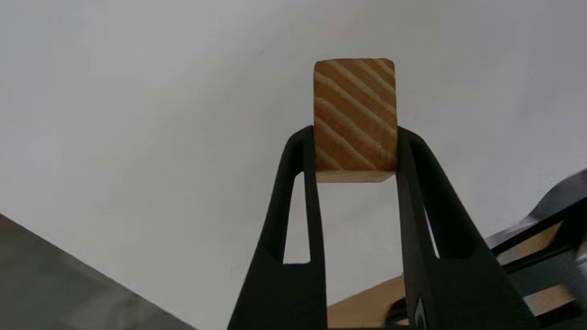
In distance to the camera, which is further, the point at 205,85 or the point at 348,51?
the point at 205,85

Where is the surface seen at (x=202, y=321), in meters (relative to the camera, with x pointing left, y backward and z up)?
(0.111, -0.497, -0.192)

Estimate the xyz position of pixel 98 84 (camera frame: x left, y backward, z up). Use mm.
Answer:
(148, -312, 62)

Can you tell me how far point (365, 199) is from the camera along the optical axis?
12.98 inches

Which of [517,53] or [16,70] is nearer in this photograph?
[517,53]

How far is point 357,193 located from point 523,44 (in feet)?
0.544

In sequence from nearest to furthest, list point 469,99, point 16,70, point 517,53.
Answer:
point 517,53 < point 469,99 < point 16,70

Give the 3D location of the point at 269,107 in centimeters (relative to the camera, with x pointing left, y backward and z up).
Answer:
(1.7, -29.4, 4.3)

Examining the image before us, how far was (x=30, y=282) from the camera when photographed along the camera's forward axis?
1.828 metres

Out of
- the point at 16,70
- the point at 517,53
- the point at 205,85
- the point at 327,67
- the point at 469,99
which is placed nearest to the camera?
the point at 327,67

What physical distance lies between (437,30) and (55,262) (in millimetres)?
1879

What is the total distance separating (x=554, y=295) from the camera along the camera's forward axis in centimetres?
36.1

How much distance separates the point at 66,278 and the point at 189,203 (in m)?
1.691

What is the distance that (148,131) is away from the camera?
331 mm

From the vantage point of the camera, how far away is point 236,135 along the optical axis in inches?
12.45

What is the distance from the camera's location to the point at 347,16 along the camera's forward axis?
243 mm

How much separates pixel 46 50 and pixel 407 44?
26.0 centimetres

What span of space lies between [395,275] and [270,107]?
212 millimetres

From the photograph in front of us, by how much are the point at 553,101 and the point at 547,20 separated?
0.057 meters

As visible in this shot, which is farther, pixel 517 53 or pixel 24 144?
pixel 24 144

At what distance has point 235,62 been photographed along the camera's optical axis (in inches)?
10.92

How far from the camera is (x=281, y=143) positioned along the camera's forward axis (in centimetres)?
31.2

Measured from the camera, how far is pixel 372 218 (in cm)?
34.2
